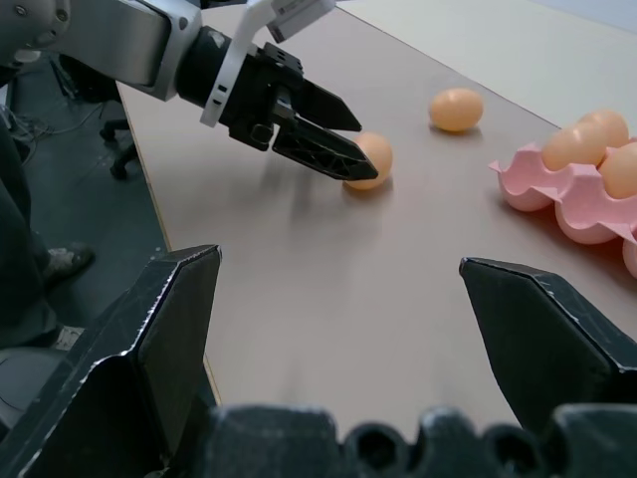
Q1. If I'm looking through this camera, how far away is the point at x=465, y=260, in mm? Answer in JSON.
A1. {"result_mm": 101}

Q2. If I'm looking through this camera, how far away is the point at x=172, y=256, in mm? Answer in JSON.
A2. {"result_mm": 82}

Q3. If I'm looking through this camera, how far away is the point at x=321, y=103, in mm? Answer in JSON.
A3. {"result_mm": 292}

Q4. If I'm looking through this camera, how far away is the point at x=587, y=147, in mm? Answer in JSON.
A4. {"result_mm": 277}

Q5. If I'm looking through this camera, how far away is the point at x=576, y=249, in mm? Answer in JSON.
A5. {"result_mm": 259}

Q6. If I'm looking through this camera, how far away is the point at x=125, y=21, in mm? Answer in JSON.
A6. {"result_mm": 219}

